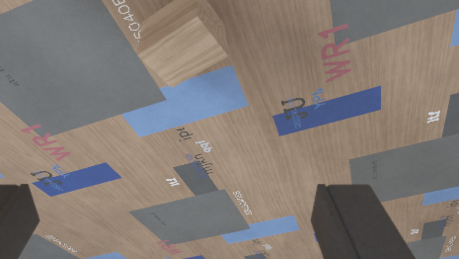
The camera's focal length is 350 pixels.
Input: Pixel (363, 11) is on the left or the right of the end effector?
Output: right
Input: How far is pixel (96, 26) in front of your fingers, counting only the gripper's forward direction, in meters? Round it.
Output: about 0.15 m
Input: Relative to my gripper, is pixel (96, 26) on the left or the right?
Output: left
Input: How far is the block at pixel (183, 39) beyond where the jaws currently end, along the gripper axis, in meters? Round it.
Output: about 0.12 m
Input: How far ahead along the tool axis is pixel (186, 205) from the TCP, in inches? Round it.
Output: about 9 in
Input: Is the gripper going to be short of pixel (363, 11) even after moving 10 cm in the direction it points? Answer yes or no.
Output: yes
